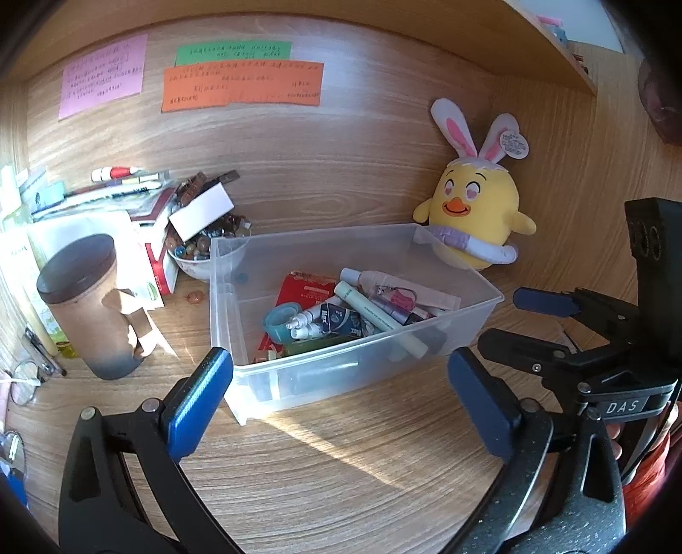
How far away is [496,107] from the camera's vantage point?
1.117ft

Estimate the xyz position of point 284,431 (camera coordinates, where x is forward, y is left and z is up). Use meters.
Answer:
(0.175, 0.044, -0.119)

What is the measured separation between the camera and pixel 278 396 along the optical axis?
170 mm

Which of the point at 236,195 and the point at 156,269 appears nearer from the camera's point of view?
the point at 156,269

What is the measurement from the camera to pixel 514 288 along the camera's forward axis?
1.217ft

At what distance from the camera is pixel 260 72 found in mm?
240

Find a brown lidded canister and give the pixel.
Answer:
(90, 307)

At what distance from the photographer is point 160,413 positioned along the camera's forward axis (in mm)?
60

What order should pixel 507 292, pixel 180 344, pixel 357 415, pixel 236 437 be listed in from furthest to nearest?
pixel 507 292, pixel 180 344, pixel 357 415, pixel 236 437

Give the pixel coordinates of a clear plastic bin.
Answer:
[482, 318]

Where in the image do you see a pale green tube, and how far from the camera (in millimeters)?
(375, 315), 243 millimeters

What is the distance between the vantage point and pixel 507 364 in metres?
0.12

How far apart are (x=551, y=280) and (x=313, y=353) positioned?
1.275 ft

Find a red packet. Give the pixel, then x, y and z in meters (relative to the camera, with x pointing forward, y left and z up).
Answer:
(307, 288), at (0.272, 0.035, -0.011)

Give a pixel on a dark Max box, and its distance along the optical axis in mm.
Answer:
(345, 322), 233 mm

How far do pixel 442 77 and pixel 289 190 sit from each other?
311 mm

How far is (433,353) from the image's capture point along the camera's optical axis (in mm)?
232

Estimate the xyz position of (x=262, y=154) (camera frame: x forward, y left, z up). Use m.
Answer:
(0.310, 0.104, 0.162)

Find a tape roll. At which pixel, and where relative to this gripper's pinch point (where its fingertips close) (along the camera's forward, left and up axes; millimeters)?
(279, 322), offset (95, 54, -5)

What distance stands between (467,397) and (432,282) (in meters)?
0.25

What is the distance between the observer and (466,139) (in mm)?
344

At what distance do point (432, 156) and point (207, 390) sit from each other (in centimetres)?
45.0

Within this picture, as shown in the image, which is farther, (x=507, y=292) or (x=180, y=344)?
(x=507, y=292)
